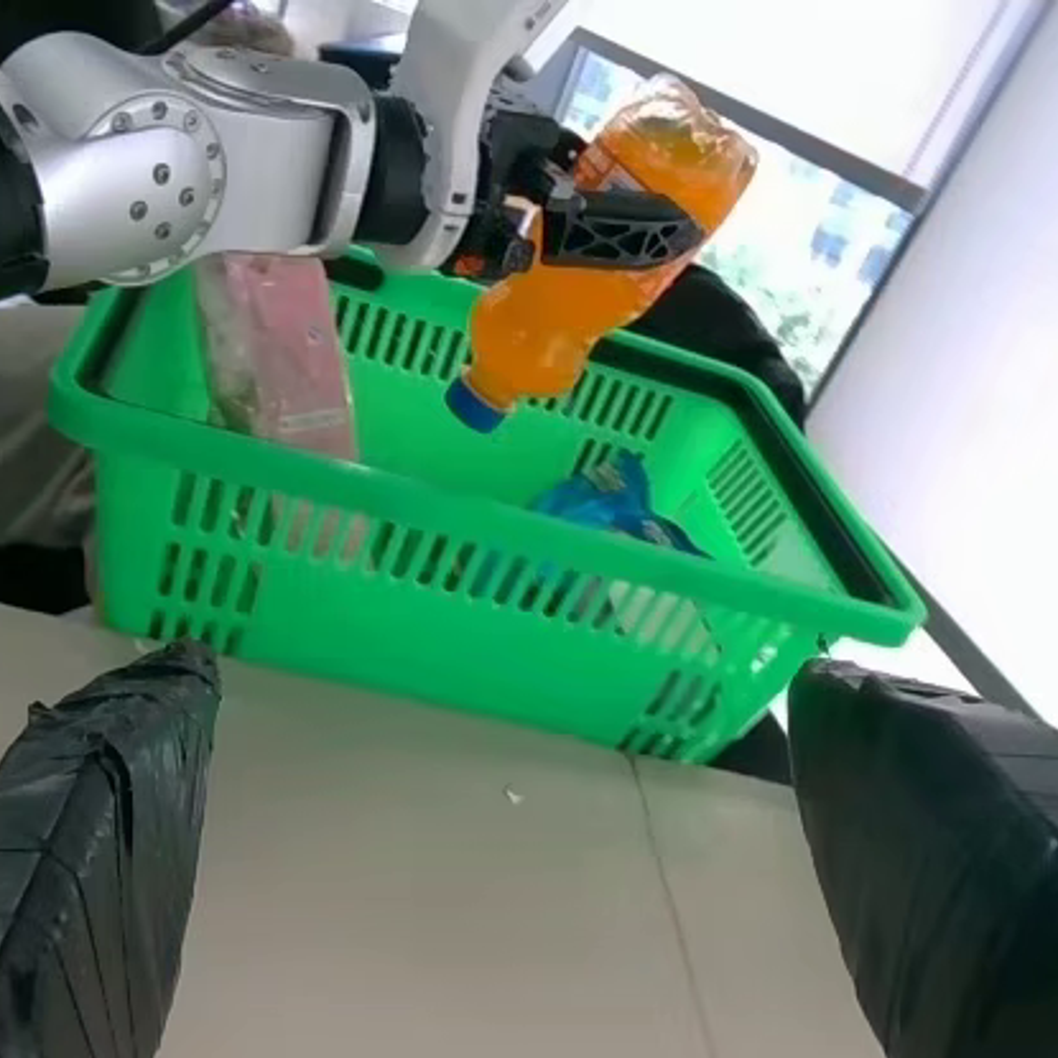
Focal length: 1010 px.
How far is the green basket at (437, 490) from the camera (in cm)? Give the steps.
Real size ≈ 40.6 cm
Opposite edges: (54, 400), (918, 604)
Size in the image = √((918 − 54)² + (604 − 400)²) = 888 px
Distance from the camera = focal length × real size ÷ size in the image = 1010 × 40.6 ÷ 888 = 46.2 cm
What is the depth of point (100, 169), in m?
0.270
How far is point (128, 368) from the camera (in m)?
0.474
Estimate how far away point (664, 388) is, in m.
0.712
